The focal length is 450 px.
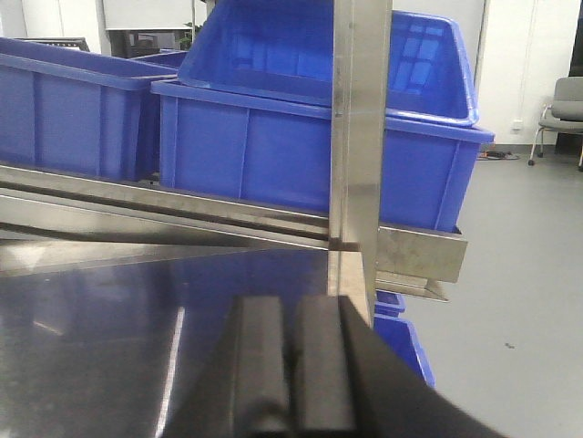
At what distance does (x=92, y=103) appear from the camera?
0.64 m

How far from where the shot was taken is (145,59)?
3.098 ft

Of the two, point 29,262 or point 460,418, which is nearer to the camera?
point 460,418

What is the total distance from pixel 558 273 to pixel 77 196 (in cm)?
213.1

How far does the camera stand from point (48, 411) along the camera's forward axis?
30.7cm

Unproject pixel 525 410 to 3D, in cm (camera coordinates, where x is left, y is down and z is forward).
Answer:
(-65.2, 59.0, 130.6)

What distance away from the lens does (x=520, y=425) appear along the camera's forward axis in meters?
1.25

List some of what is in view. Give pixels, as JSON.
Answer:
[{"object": "grey chair", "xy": [564, 113]}]

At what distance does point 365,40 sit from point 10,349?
1.512ft

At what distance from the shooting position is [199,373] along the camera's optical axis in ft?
1.14

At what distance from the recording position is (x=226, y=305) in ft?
1.45

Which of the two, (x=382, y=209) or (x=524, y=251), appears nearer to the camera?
(x=382, y=209)

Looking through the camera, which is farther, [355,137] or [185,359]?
[355,137]

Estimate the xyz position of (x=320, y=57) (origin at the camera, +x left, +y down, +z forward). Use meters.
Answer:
(-0.049, -0.295, 0.917)

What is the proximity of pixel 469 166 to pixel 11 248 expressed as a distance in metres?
0.60

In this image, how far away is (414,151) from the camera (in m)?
0.62

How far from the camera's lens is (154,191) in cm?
63.7

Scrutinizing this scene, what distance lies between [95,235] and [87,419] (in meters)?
0.36
